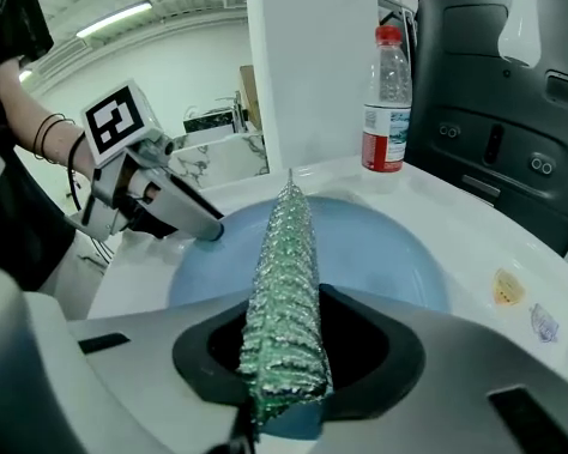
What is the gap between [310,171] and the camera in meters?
0.307

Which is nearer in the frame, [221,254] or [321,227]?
[221,254]

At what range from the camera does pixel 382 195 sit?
0.245m

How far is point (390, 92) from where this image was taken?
0.512 ft

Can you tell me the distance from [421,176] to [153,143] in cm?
37.0

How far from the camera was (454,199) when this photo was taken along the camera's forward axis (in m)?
0.182

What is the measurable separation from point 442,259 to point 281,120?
12.86 inches

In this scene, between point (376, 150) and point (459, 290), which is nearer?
point (459, 290)

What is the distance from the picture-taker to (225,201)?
28.4 cm

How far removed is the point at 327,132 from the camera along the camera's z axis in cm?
33.1

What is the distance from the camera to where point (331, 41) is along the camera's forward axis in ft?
0.707

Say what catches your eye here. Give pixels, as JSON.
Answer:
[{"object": "scrubber", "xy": [283, 291]}]

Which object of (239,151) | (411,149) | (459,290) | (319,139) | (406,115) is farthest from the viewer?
(239,151)

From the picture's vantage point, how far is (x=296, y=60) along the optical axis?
23.2 centimetres

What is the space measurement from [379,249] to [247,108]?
57.72 inches

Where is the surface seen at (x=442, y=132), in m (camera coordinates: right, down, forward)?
(0.398, -0.225, 0.315)

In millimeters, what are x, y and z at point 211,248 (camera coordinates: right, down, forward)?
(-84, 26, 206)

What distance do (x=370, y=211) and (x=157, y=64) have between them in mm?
4399
